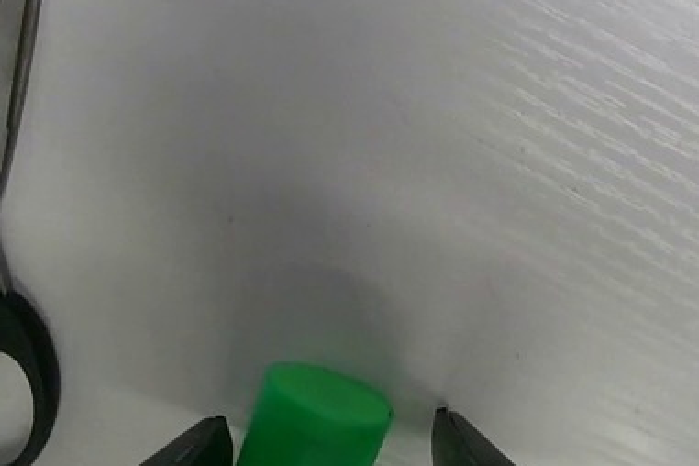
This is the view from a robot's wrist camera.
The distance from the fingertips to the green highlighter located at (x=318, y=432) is 1.9 cm.
